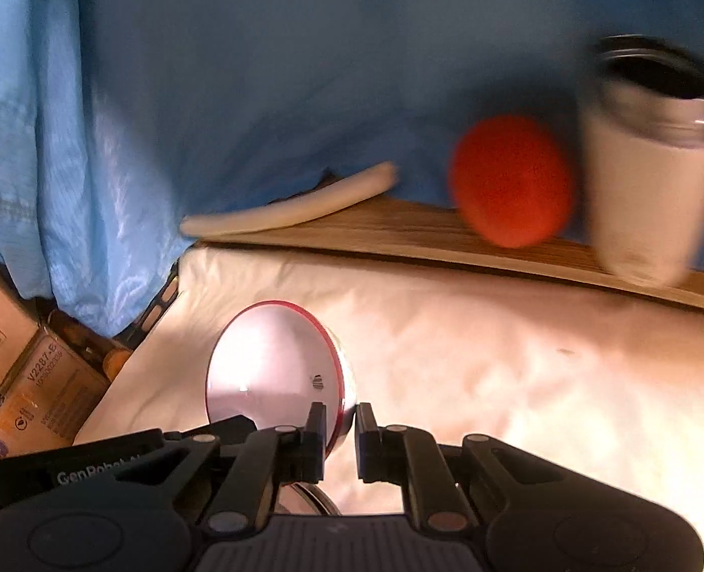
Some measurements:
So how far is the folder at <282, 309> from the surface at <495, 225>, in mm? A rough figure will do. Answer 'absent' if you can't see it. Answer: absent
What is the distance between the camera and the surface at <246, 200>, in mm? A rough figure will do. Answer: Around 340mm.
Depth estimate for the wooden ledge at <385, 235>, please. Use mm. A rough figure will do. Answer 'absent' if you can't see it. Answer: Its depth is about 247mm.
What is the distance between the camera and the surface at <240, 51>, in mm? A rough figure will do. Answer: Somewhere near 223mm.
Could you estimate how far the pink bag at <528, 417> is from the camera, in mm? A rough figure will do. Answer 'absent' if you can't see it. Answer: absent
